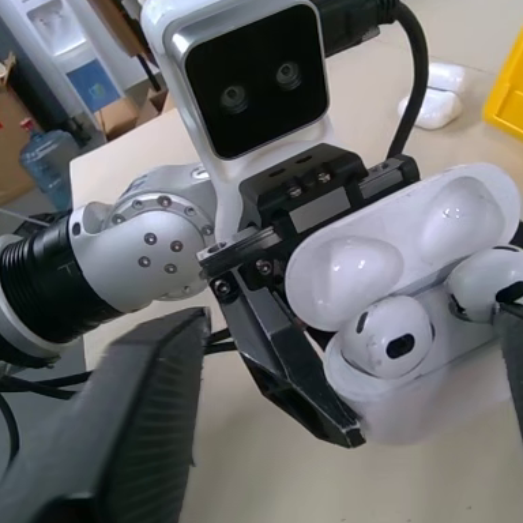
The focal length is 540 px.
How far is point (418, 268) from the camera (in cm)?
11.5
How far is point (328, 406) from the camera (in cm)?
12.6
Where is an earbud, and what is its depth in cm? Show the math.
Position in the image: (387, 339)
Edges: (355, 367), (425, 311)
Apparent size = sqrt((425 - 355)^2 + (367 - 311)^2) = 90 px
True size: about 1.8 cm
Distance from the camera = focal length * true size / apparent size = 540 * 1.8 / 90 = 10.8 cm
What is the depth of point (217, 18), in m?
0.148
